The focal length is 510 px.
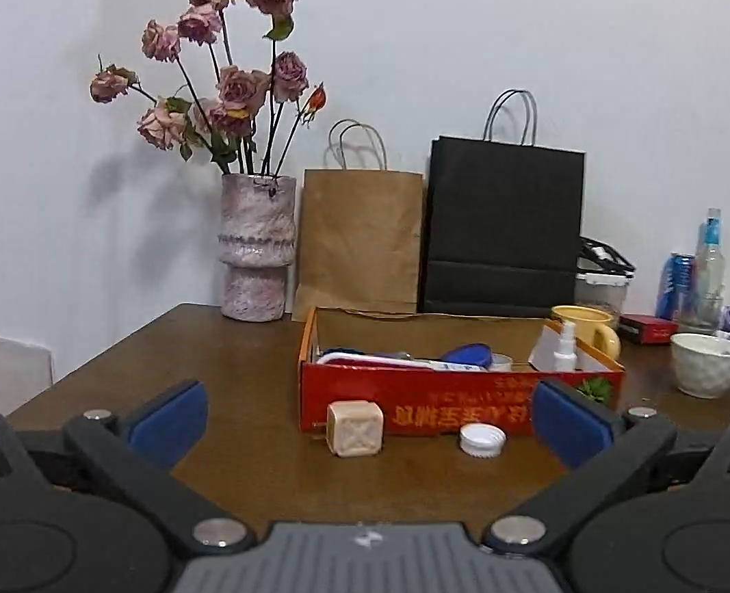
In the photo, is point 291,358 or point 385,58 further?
point 385,58

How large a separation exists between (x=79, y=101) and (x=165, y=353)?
2.002 feet

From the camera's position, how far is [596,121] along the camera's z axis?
852mm

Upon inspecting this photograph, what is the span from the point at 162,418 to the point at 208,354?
558 mm

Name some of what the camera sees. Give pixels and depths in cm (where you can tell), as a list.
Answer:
- brown wooden table [215, 386]
- beige cube [354, 427]: 42.6 cm
- red cardboard box [458, 405]: 46.8 cm
- white bottle cap [482, 440]: 44.1 cm

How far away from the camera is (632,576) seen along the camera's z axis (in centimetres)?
4.8

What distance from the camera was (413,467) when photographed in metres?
0.42

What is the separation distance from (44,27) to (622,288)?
1276mm

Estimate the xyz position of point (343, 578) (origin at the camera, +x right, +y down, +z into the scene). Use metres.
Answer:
(-0.003, 0.033, 0.054)

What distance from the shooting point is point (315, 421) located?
46.3 centimetres

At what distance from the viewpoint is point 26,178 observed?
900 millimetres

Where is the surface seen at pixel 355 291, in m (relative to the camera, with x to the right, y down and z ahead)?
(-0.016, -0.008, 0.847)

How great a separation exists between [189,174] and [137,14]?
1.180 feet

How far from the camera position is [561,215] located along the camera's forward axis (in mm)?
778

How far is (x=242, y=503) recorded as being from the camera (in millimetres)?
347

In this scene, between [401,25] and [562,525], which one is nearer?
[562,525]

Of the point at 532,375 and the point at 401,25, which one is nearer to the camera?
the point at 532,375

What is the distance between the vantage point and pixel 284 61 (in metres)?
0.67
